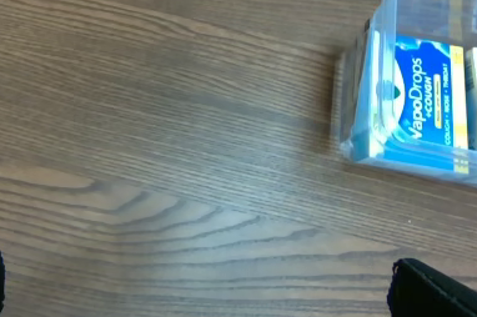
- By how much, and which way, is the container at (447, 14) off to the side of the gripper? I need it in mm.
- 200 mm to the right
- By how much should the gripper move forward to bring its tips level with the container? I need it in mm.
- about 255 mm
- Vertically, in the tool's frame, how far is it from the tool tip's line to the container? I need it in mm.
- 14 mm up
